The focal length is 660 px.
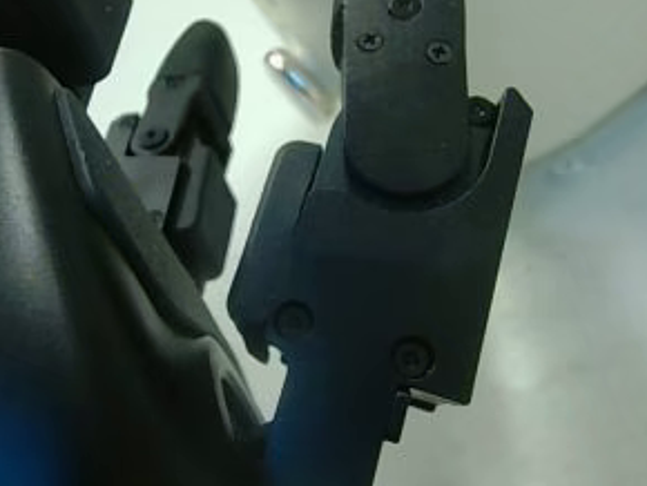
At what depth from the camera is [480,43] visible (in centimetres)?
15.1

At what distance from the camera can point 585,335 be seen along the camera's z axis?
0.145 metres

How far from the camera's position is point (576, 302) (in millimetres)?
150

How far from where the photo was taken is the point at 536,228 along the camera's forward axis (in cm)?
16.7

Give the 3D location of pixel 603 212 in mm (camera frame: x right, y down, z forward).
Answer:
(64, -7, 159)

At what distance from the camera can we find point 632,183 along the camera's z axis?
0.159 metres

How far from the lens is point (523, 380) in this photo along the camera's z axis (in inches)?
5.76

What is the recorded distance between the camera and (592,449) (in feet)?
0.428

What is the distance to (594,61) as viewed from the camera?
0.517ft

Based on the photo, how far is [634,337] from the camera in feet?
0.455
